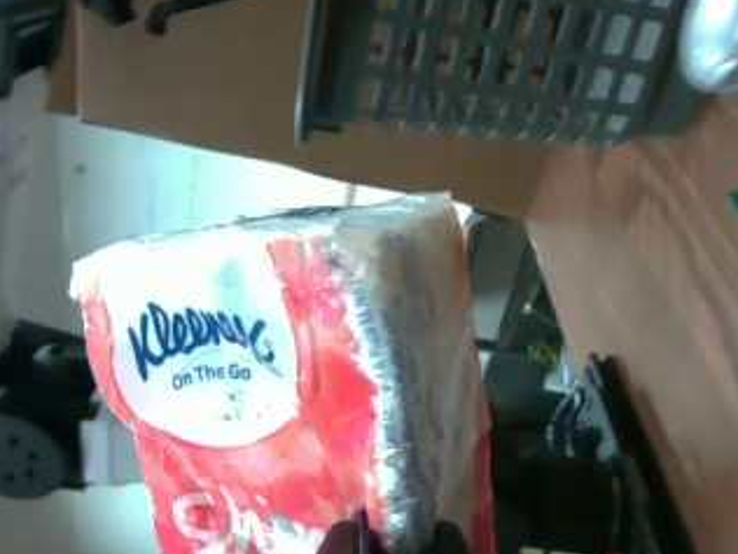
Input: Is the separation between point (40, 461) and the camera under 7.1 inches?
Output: no
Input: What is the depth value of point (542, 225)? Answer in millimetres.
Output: It's 887 millimetres away.
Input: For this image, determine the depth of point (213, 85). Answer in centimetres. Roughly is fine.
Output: Looks like 96 centimetres.
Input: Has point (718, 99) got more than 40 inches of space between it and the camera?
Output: no
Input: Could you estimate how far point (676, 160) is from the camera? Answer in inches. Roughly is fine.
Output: Estimated at 22 inches.
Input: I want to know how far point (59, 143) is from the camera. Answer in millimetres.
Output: Its depth is about 2706 millimetres.
